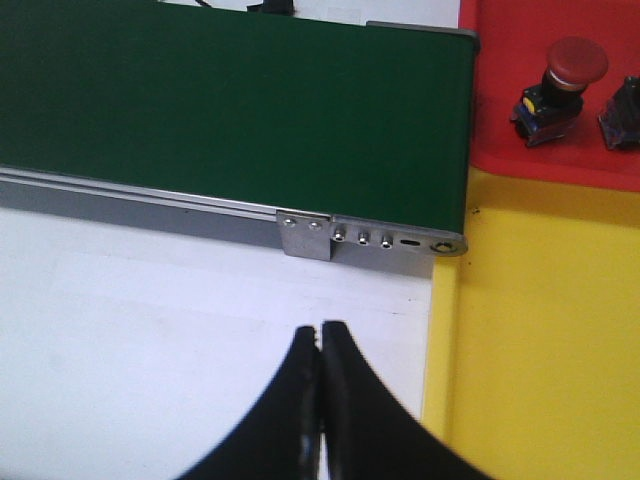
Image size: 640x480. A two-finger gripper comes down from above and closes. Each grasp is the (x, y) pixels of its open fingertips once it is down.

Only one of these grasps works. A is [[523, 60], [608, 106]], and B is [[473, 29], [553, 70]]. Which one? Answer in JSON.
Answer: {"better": "A", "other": "finger_hits_object"}

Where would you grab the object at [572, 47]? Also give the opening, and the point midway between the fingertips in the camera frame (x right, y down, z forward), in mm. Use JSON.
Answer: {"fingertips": [[518, 71], [602, 108]], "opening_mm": 60, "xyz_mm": [167, -96, 341]}

